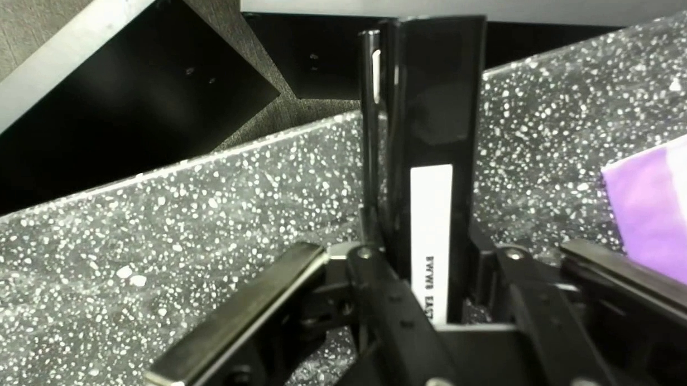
Input: How far is it from the spot at pixel (26, 319) over to the spot at pixel (625, 39) (cm)?
Output: Around 30.1 cm.
Input: So which is further, the spot at pixel (363, 256) or the counter at pixel (256, 194)?
Output: Probably the counter at pixel (256, 194).
Input: Estimate depth: the spot at pixel (26, 319). Measure in cm.
Output: 18.9 cm.
Input: Depth reading at the spot at pixel (125, 213) (cm)?
Output: The camera is 18.2 cm from the spot at pixel (125, 213).
